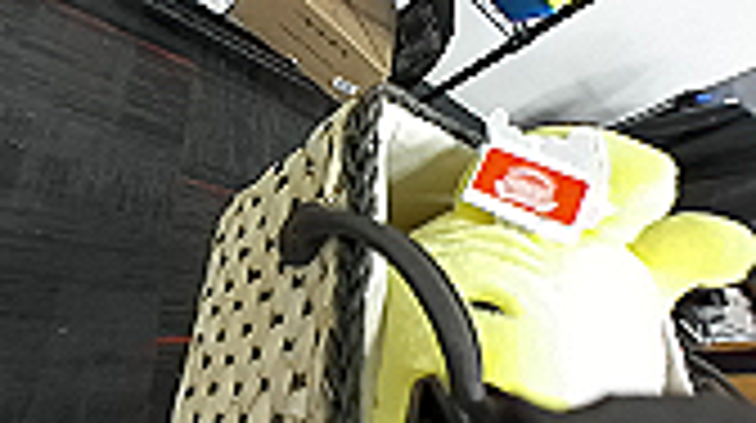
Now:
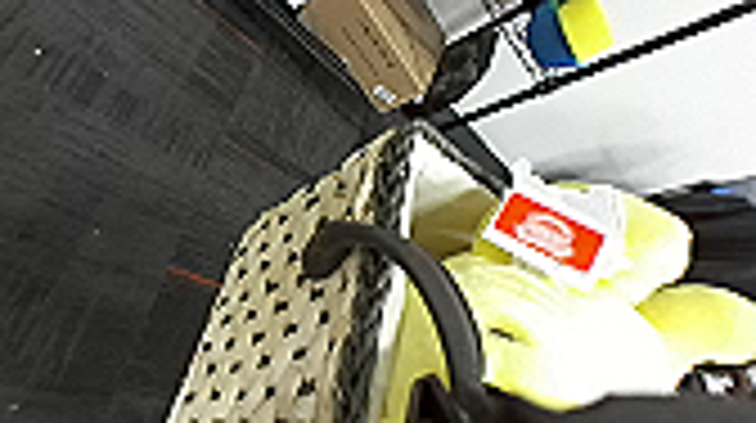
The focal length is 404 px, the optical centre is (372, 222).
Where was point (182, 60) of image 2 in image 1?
[109, 103]
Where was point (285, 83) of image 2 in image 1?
[233, 95]
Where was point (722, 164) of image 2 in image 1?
[705, 69]
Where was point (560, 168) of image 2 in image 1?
[538, 110]
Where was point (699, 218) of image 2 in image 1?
[690, 136]
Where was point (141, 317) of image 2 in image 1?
[142, 403]
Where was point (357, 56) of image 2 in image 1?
[305, 52]
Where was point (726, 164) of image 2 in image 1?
[711, 68]
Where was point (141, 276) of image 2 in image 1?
[129, 359]
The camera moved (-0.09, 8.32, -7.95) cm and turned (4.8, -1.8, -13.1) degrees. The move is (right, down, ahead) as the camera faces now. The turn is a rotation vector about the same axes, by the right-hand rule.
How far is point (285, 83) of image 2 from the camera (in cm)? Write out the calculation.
Match in image 1: (233, 95)
Lens distortion: small
Corrected for the turn = (233, 95) rotated by (-4.8, 1.8, 13.1) degrees = (278, 106)
Shift in y = 106 - 83 = 23 px
Pixels from centre = 106 - 222 = -116 px
Depth = (focal length * move down - pixels from centre * move ahead) / shift = (404 * 8.32 - (-116) * (-7.95)) / 23 = (3361.28 - 922.2) / 23 = 2439.08 / 23 = 106.0 cm
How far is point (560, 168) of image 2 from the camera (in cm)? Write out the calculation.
Match in image 1: (538, 110)
Lens distortion: small
Corrected for the turn = (538, 110) rotated by (-4.8, 1.8, 13.1) degrees = (568, 186)
Shift in y = 186 - 168 = 18 px
Pixels from centre = 186 - 222 = -36 px
Depth = (focal length * move down - pixels from centre * move ahead) / shift = (404 * 8.32 - (-36) * (-7.95)) / 18 = (3361.28 - 286.2) / 18 = 3075.08 / 18 = 170.8 cm
